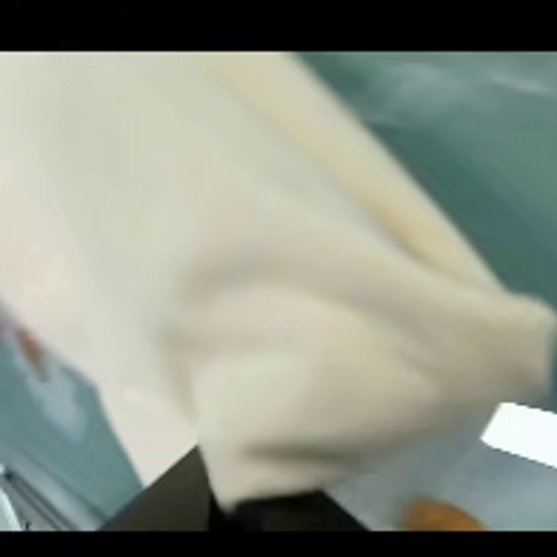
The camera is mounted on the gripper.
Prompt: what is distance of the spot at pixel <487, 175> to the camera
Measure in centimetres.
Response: ~13 centimetres.

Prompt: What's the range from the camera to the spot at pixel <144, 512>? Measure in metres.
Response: ~0.13 metres.

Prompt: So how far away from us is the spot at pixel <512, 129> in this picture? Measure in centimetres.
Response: ~12 centimetres.

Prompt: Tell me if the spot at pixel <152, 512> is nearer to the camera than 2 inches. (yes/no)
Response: No.

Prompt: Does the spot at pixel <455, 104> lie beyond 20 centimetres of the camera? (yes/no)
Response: No.

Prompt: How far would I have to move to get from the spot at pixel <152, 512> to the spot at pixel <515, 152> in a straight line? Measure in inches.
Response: ~4 inches.

